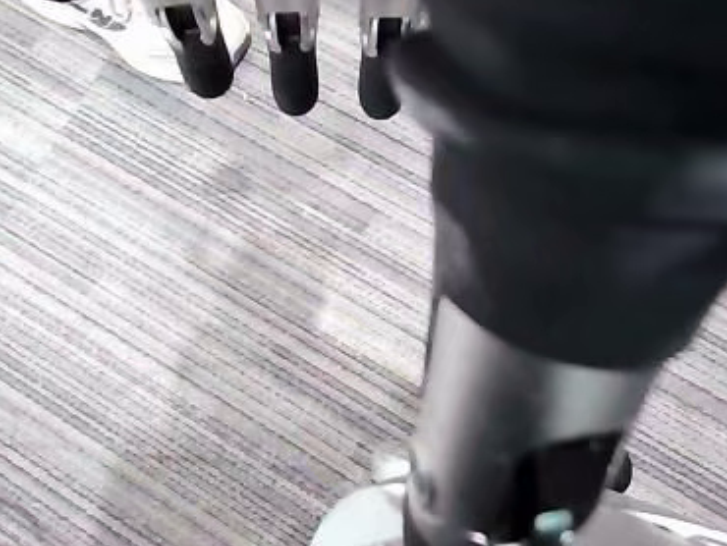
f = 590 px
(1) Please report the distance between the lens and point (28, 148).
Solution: 24.1in
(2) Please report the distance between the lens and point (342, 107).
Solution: 23.9in
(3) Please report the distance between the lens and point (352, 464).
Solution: 22.0in
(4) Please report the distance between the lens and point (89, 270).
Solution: 23.3in
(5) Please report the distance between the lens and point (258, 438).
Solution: 22.2in
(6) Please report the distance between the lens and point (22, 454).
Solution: 22.5in
